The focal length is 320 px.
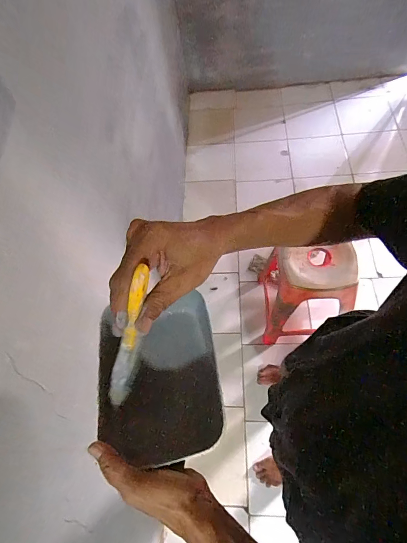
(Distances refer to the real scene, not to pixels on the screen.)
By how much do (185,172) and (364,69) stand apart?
1.41 meters

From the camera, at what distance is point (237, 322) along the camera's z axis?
4.652ft

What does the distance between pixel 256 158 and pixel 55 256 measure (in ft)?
4.85

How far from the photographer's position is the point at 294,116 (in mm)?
1817

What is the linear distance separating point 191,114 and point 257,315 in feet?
4.12

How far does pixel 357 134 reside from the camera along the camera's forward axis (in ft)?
5.87

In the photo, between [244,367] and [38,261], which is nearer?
[38,261]

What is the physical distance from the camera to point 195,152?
182.5 cm

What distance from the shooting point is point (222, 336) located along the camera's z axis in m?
1.38

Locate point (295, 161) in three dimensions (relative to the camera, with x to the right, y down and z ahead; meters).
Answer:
(0.508, -0.605, 1.795)

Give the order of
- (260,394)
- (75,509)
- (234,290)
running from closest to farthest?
(75,509), (260,394), (234,290)

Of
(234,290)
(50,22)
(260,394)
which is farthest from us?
(234,290)

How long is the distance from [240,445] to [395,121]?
1830 mm

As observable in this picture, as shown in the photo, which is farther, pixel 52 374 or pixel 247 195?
pixel 247 195

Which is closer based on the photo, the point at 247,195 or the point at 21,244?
the point at 21,244

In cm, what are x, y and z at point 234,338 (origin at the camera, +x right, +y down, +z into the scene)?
(13.1, 28.5, 138.8)

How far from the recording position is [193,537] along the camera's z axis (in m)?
0.31

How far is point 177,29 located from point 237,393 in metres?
1.81

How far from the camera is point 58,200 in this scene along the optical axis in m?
0.71

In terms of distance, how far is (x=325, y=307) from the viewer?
1441 millimetres

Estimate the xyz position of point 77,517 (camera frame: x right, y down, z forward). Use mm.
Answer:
(-235, 457, 605)

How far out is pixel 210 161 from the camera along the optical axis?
181.4cm

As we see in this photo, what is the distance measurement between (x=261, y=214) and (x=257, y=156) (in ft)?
5.17
